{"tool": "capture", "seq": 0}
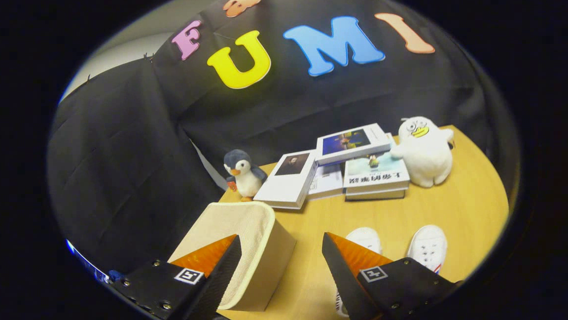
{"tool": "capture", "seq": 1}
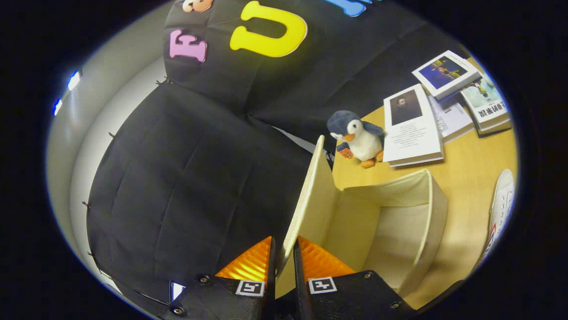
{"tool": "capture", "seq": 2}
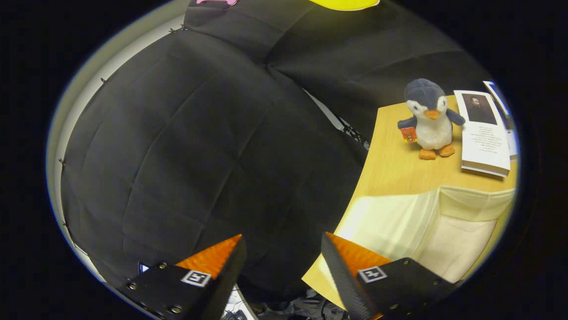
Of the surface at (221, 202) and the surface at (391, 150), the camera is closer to the surface at (391, 150).
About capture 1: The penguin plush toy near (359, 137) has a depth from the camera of 0.440 m.
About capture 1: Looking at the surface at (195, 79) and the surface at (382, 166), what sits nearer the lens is the surface at (382, 166).
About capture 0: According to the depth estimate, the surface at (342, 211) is 0.401 m from the camera.
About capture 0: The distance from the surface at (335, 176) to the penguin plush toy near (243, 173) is 0.324 m.
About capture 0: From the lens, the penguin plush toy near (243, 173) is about 0.577 m away.
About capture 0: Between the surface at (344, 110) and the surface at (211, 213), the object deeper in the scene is the surface at (344, 110).
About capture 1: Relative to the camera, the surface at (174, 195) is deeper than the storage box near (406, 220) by 0.444 m.
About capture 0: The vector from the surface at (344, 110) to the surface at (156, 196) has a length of 1.178 m.
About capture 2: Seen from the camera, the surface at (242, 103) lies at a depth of 0.701 m.
